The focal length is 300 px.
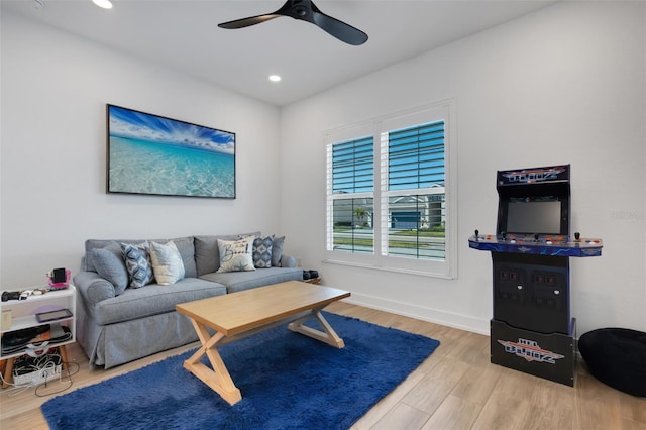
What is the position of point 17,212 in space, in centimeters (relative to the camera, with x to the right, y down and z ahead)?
(-260, -2, 254)

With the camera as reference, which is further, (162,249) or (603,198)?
(162,249)

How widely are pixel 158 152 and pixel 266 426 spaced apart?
2.98 m

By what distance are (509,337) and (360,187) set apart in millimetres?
2215

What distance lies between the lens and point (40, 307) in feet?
8.64

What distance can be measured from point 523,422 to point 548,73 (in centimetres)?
260

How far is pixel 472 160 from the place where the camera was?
2.89m

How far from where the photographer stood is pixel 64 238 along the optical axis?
109 inches

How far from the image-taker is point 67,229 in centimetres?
279

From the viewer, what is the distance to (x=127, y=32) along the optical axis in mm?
2830

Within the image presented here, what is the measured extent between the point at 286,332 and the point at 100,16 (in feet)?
10.7

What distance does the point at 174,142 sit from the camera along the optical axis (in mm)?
3496

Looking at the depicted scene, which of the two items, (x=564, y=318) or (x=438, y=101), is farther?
(x=438, y=101)

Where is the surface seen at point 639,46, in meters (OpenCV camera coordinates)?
(2.27, -1.21, 2.15)

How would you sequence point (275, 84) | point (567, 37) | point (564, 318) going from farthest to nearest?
point (275, 84), point (567, 37), point (564, 318)

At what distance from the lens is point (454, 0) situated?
2422 millimetres

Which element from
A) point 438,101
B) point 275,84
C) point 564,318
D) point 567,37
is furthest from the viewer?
point 275,84

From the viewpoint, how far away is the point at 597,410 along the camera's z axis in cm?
170

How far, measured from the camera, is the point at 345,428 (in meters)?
1.56

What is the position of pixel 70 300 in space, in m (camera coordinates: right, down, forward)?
(-2.32, 0.78, 2.74)

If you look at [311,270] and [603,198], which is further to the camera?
[311,270]

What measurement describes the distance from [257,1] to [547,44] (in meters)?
2.43

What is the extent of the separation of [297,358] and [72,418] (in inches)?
53.1
